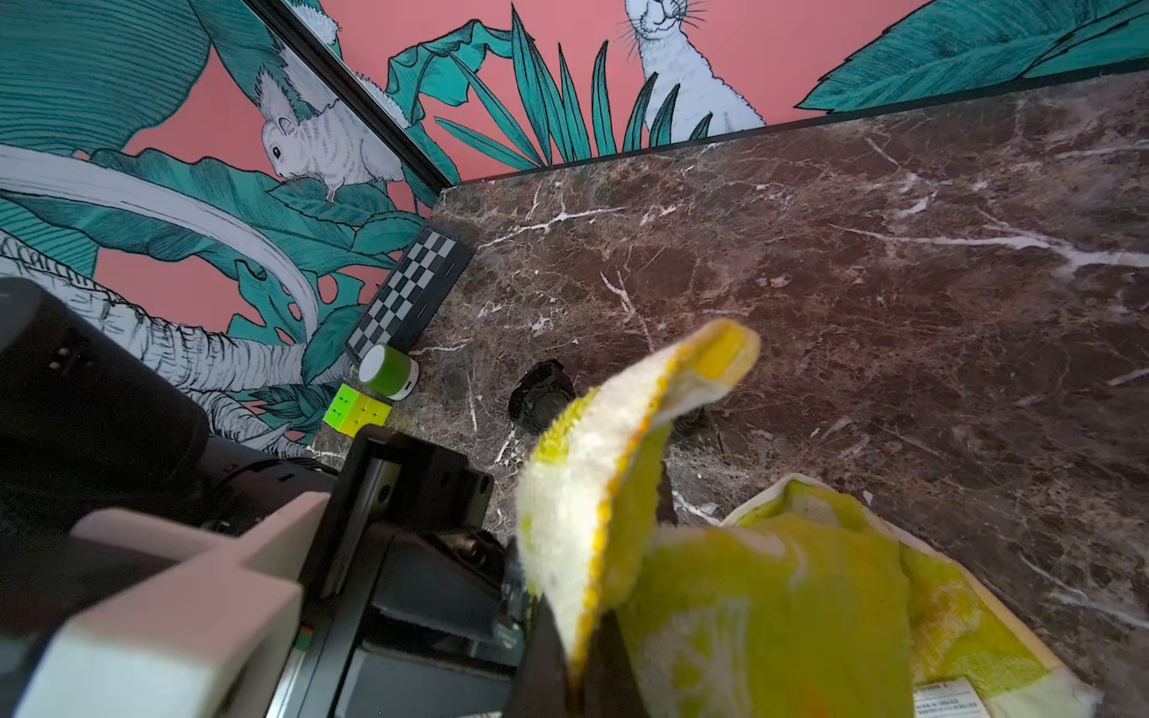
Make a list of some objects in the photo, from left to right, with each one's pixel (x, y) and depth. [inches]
yellow green puzzle cube: [350, 410], 21.6 in
green and white jar: [384, 369], 21.4 in
checkered chess board box: [403, 308], 24.1 in
black plastic object: [539, 398], 15.4 in

